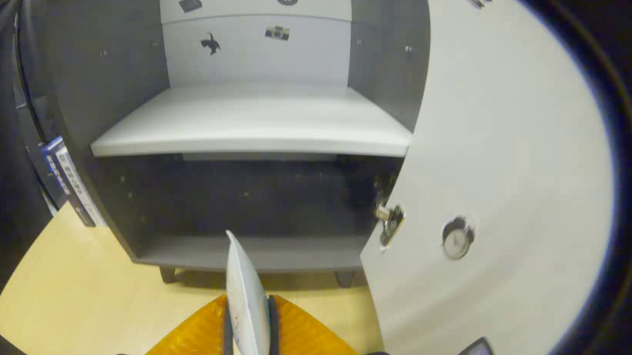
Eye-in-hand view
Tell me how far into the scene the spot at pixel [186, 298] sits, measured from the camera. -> 13.3 in
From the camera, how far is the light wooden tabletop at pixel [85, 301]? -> 10.3 in
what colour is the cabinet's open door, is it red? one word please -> white
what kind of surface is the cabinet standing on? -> it's standing on a light, wood-coloured tabletop.
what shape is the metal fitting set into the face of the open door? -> it's round, like a small disc.
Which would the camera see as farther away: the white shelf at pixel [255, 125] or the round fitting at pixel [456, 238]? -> The white shelf
